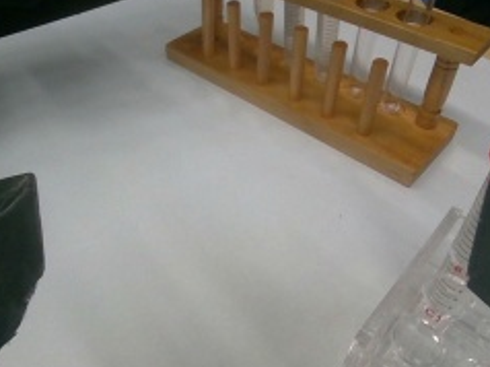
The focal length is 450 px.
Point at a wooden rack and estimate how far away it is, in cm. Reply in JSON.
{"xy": [394, 141], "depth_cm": 30.4}
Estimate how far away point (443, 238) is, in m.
0.177
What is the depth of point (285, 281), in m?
0.247
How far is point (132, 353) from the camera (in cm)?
22.0
